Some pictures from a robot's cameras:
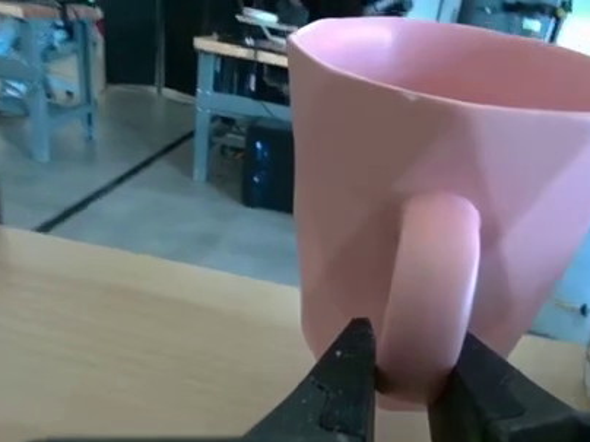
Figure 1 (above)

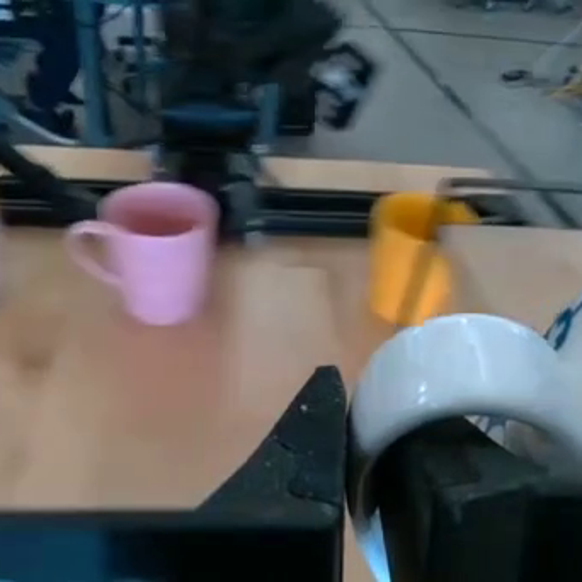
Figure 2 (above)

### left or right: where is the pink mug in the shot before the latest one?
right

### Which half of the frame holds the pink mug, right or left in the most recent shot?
left

